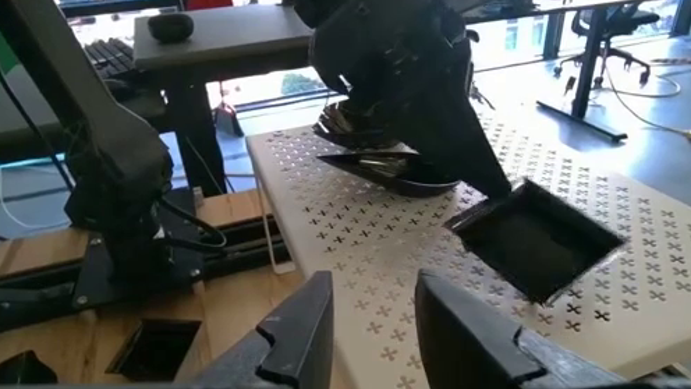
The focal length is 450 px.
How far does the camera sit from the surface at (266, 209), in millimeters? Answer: roughly 575 mm
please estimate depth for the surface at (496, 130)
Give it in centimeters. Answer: roughly 38.8 cm
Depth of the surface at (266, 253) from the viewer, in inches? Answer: roughly 19.2 in
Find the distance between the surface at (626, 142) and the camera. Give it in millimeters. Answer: roughly 2608 mm
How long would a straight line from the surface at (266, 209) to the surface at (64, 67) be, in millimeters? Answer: roughly 286 mm
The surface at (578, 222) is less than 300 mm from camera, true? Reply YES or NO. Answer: YES
